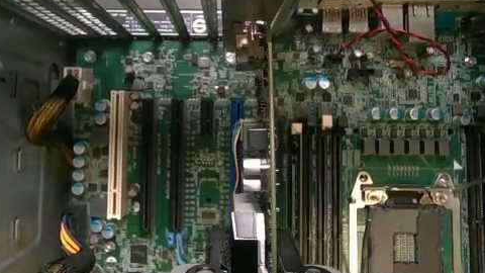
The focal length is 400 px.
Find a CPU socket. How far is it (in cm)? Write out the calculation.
Location: (401, 233)
Edge pixels: (347, 236), (461, 238)
Span in pixels = √((461 − 347)² + (238 − 236)²) = 114 px
True span ≈ 7.8 cm
Depth = focal length × true span ÷ span in pixels = 400 × 7.8 ÷ 114 = 27.4 cm
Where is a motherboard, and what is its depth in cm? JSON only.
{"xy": [199, 71], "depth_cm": 28.4}
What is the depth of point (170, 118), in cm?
28.1
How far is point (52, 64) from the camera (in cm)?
26.6
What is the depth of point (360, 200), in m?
0.273
